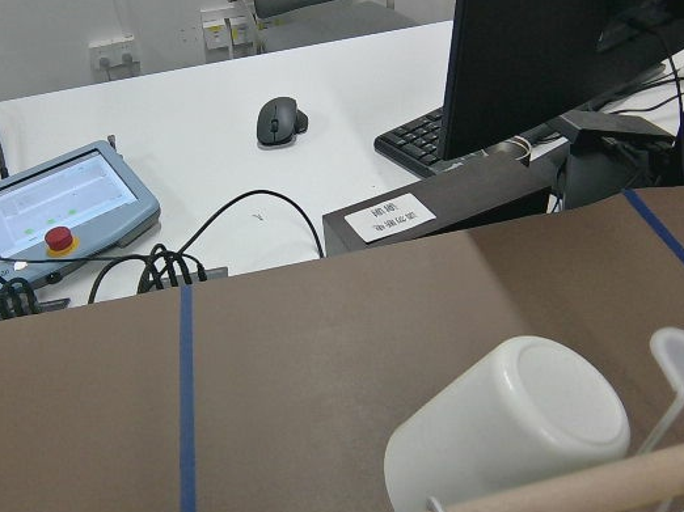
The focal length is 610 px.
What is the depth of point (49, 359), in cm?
47.8
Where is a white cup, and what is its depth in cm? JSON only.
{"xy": [532, 414], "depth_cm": 22.0}
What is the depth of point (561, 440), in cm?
21.4
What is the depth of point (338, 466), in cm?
38.0
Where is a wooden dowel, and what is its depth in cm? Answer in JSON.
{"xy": [628, 483], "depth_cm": 18.4}
